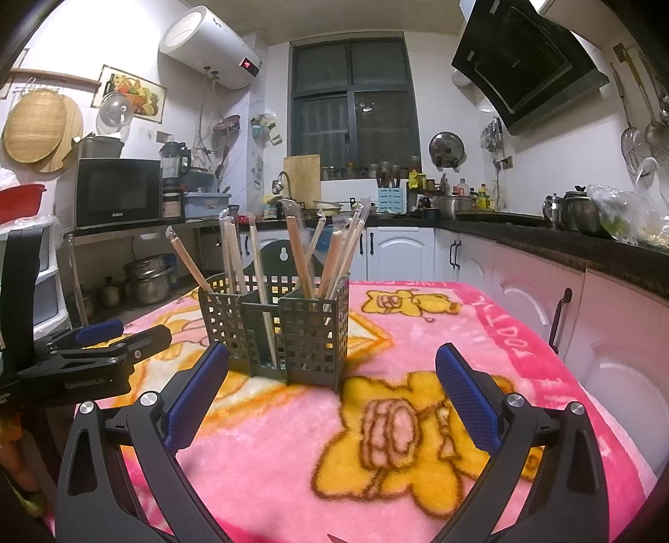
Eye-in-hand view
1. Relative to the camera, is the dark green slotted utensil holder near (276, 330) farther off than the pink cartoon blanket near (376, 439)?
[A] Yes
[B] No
[A] Yes
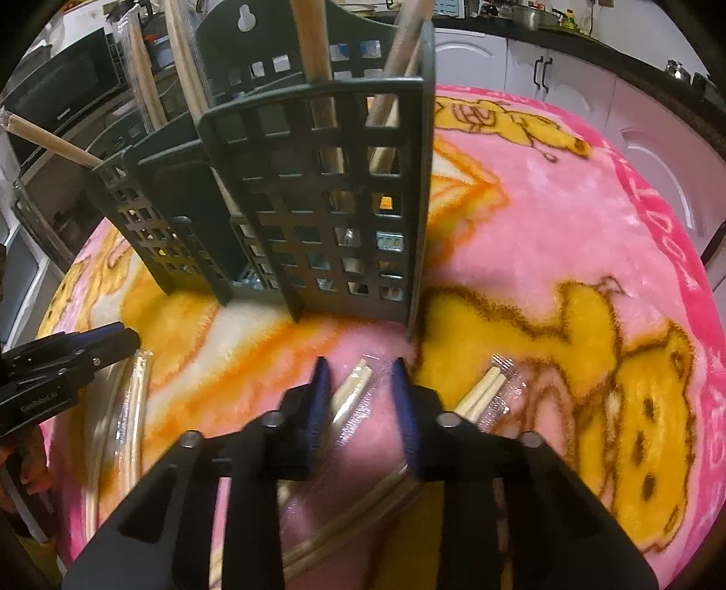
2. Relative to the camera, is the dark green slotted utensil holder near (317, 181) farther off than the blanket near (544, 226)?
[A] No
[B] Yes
[A] No
